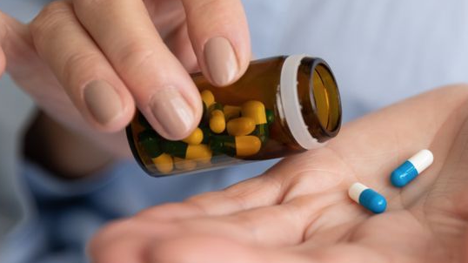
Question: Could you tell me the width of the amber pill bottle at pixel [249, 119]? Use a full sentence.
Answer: The amber pill bottle at pixel [249, 119] is approximately 24 mm in width.

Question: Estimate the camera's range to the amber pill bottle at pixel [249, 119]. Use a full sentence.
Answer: Seen from the camera, the amber pill bottle at pixel [249, 119] lies at a depth of 296 mm.

